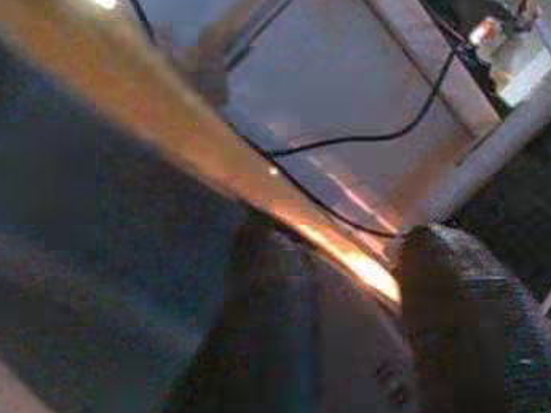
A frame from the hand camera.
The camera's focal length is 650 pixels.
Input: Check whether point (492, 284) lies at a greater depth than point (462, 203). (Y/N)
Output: N.
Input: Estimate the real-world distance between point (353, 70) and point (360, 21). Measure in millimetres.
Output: 57 mm.
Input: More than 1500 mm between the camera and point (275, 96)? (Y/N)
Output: N.
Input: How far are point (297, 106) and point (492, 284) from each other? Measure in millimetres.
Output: 603 mm.
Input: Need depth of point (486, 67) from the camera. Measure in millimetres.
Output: 761 mm.
